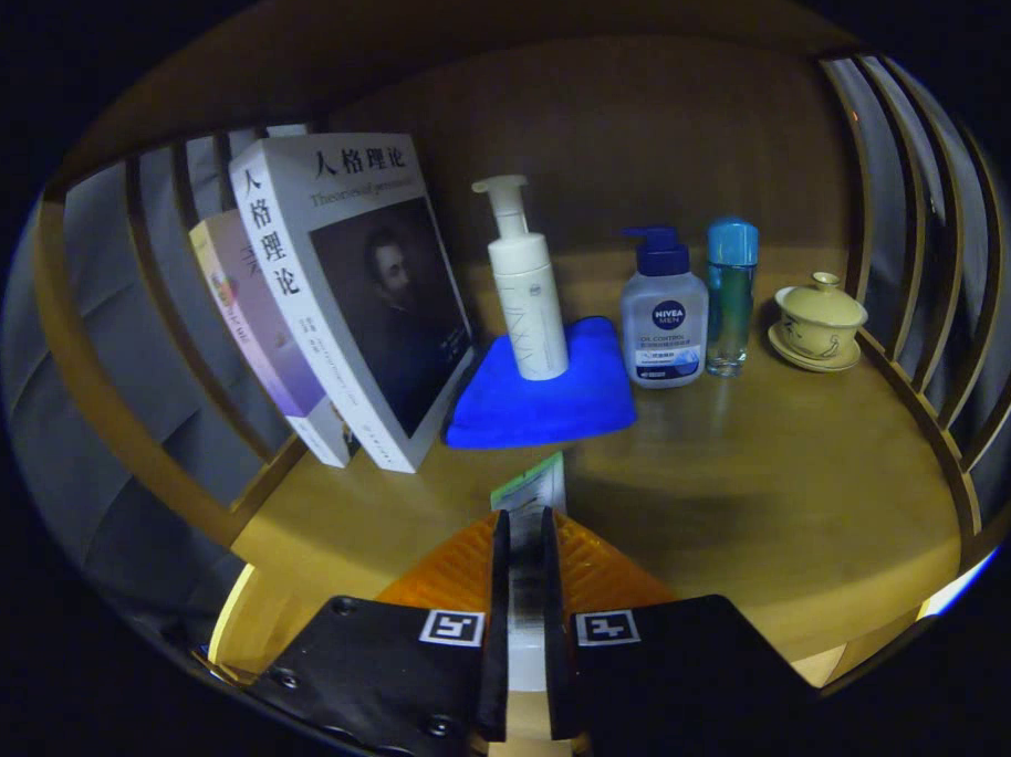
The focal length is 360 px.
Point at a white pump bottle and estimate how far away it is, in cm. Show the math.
Location: (525, 287)
Endpoints: (494, 284), (552, 271)
Size in pixels = √((552 - 494)² + (284 - 271)²) = 59 px
Actual size ≈ 4.3 cm
Depth = focal length · actual size / size in pixels = 360 · 4.3 / 59 = 26.2 cm
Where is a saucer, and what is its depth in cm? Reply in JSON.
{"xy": [833, 365], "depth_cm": 22.8}
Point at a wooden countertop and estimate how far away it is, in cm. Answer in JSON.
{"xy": [778, 481], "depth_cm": 17.6}
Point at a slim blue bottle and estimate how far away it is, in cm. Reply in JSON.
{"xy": [731, 293], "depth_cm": 22.7}
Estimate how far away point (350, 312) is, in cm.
19.1
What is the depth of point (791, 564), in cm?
12.7
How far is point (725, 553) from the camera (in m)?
0.149
